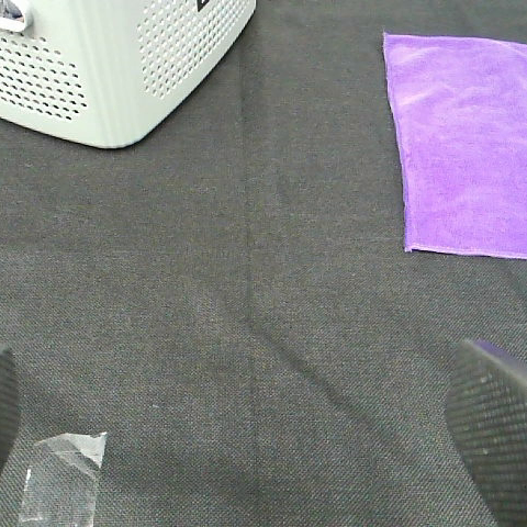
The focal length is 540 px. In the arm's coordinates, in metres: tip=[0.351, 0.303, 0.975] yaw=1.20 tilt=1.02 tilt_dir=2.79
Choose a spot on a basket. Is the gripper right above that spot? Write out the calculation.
Basket: at (94, 65)
Going straight down, the gripper lands: below the image
Gap right in the image ≈ -0.112 m
Gap up in the image ≈ 0.324 m
Image right, in the arm's axes = (cos(yaw), sin(yaw)) = (cos(1.20), sin(1.20)) = (0.362, 0.932)
Image up, in the arm's axes = (-sin(yaw), cos(yaw)) = (-0.932, 0.362)
Move = gap right × image right + gap up × image up = -0.112 × (0.362, 0.932) + 0.324 × (-0.932, 0.362) = (-0.343, 0.013) m
New position = tip + move = (0.351, 0.303) + (-0.343, 0.013) = (0.008, 0.316) m
Length of the move = √((-0.343)² + 0.013²) = 0.343 m
Lined up (within 0.02 m)? 0.343 ≥ 0.02, so no
